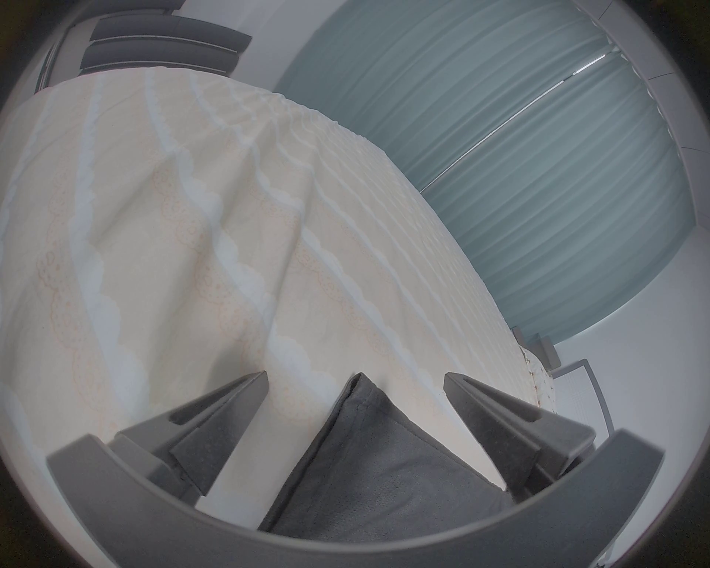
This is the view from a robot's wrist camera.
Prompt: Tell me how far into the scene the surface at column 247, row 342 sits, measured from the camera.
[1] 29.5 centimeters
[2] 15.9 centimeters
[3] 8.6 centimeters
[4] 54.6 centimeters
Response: [3] 8.6 centimeters

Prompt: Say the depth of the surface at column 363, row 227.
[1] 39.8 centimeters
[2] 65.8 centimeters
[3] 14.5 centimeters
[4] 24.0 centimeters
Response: [4] 24.0 centimeters

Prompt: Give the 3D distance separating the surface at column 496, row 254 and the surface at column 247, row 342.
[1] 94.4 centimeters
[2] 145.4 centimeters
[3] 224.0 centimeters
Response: [2] 145.4 centimeters

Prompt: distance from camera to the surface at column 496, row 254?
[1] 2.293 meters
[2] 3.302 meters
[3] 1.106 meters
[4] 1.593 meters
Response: [3] 1.106 meters

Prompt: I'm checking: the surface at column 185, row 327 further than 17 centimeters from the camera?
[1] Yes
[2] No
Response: [2] No

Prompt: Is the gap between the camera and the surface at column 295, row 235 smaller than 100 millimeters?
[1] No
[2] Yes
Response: [1] No

